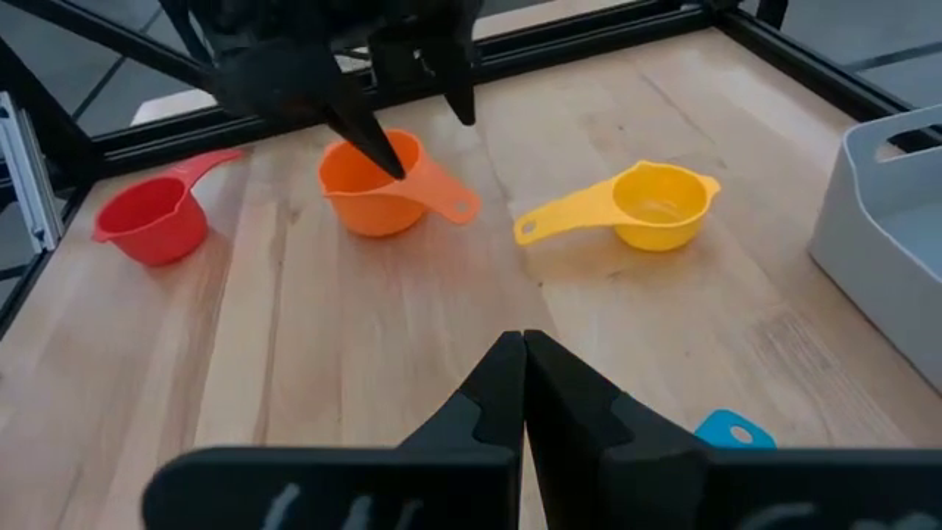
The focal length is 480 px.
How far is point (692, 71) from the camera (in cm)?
48.1
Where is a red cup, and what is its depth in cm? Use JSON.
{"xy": [158, 240], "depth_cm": 38.1}
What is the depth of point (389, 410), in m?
0.280
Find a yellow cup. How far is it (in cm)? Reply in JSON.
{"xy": [652, 200], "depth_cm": 34.9}
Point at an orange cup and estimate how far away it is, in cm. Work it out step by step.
Location: (380, 203)
Edges: (323, 193), (446, 173)
Size in the image = sqrt((446 - 323)**2 + (193 - 173)**2) = 125 px
Real size ~ 9.0 cm
Distance from the camera = focal length * real size / size in the image = 480 * 9.0 / 125 = 34.6 cm
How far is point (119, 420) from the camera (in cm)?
30.4
